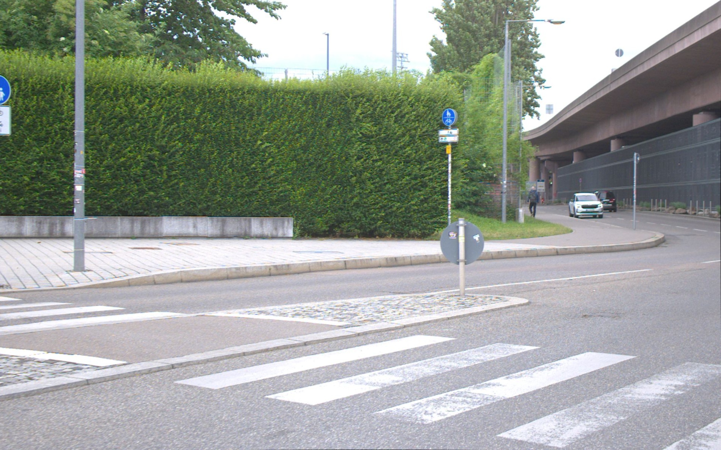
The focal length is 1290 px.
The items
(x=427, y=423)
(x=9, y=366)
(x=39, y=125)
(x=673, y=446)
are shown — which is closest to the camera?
(x=673, y=446)

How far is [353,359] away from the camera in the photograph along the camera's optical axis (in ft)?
37.6

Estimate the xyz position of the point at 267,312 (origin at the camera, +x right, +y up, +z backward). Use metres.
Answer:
(-1.05, -1.07, -14.97)

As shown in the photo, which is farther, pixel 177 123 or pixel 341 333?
pixel 177 123

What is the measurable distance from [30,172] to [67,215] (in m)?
1.29

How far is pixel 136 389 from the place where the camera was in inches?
383

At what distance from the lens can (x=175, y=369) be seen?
34.7 ft

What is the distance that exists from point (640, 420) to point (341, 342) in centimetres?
465

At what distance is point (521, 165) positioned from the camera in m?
53.3

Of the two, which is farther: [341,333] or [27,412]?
[341,333]

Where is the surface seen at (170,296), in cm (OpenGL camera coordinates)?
(-254, -102, -1741)

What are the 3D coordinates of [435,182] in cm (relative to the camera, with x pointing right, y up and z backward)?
(192, 92, -3181)

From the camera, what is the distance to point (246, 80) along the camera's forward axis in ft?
98.9

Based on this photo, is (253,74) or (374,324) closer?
(374,324)

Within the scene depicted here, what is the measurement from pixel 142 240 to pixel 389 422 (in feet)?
66.8

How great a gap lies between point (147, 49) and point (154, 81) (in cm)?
180

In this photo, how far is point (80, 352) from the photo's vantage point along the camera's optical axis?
11.3 meters

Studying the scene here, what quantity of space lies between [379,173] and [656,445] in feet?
76.8

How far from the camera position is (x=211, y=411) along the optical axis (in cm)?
876

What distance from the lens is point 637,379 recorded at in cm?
1049

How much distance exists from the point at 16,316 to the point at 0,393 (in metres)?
5.69

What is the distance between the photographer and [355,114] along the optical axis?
1216 inches

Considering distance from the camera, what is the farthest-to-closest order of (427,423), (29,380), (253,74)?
(253,74)
(29,380)
(427,423)
